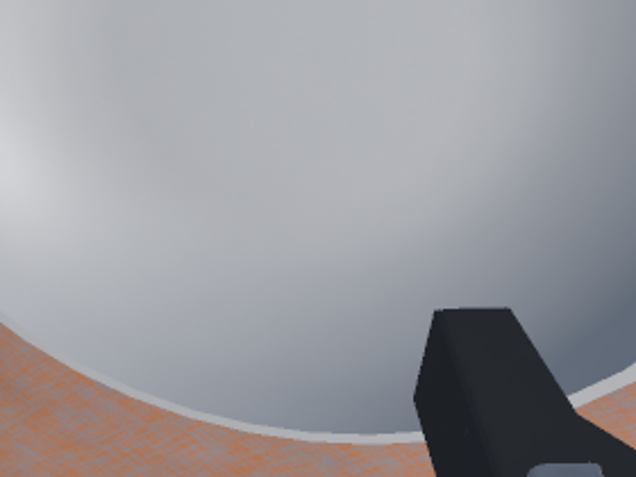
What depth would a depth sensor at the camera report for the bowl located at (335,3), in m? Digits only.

0.120

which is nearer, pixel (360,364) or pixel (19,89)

pixel (19,89)

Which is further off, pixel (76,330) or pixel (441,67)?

pixel (76,330)

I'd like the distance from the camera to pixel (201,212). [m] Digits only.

0.153

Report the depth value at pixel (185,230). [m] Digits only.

0.155

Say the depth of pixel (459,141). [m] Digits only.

0.135

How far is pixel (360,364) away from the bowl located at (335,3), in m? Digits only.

0.070

